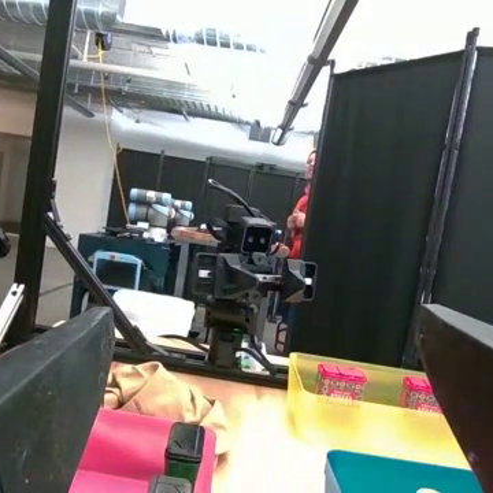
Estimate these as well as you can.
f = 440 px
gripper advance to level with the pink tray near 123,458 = 244 mm
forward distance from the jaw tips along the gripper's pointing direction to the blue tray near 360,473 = 231 mm
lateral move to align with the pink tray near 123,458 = Left: 108 mm
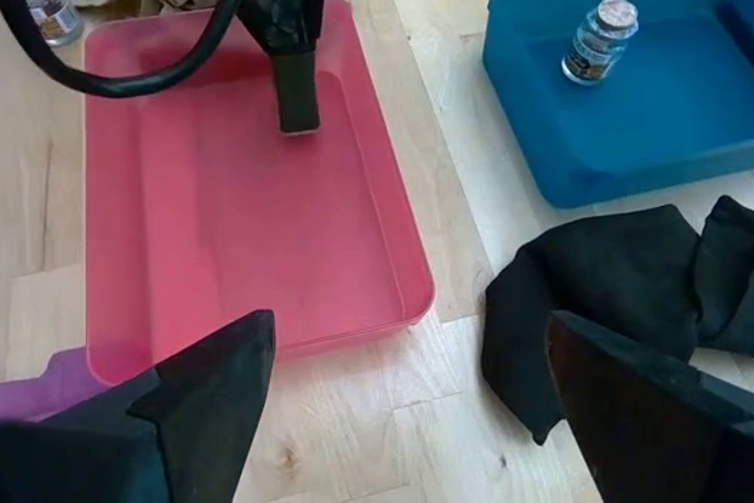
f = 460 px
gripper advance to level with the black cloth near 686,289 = 152 mm
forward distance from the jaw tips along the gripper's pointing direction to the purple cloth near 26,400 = 122 mm
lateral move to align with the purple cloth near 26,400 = Left: 209 mm
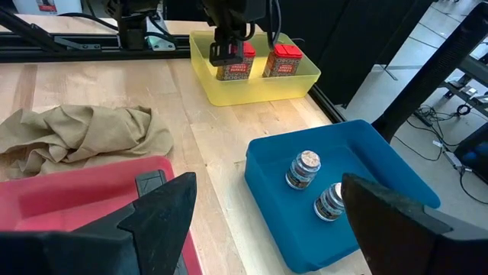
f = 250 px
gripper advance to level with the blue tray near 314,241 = 180 mm
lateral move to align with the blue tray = Right: 89 mm
